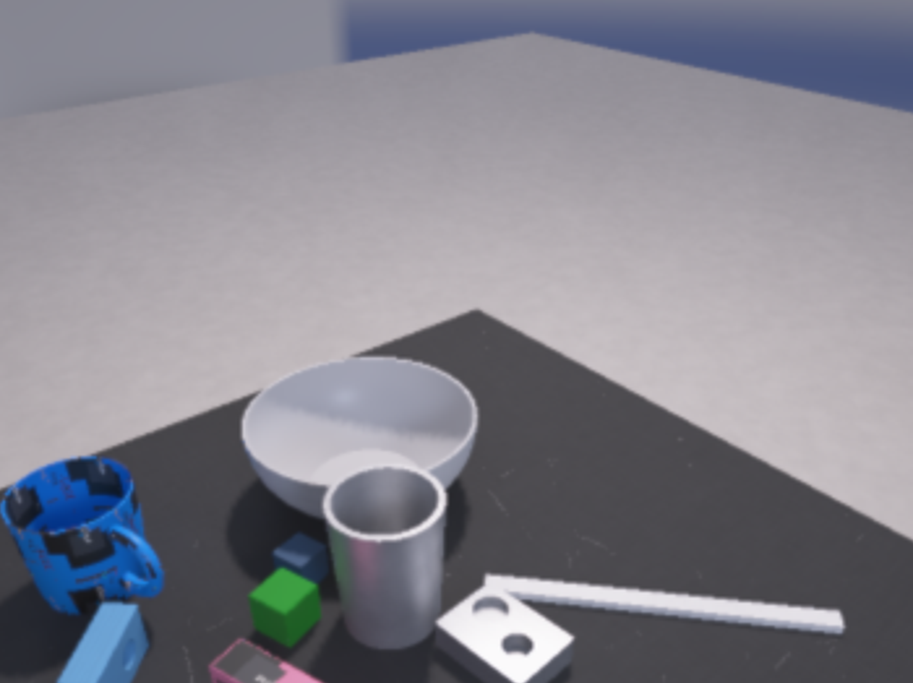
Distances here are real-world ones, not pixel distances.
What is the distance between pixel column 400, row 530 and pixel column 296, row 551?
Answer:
7.4 cm
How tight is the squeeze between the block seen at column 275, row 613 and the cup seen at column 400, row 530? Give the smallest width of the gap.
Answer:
1.3 cm
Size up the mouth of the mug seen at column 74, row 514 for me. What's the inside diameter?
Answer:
7.7 cm
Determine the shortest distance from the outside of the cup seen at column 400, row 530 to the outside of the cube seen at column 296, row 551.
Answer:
2.6 cm
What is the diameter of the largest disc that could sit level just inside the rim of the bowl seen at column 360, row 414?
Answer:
17.0 cm
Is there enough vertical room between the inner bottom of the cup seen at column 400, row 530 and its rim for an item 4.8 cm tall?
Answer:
yes
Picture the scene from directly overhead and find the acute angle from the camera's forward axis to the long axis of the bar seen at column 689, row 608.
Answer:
81°
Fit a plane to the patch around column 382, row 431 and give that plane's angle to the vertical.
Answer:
49°
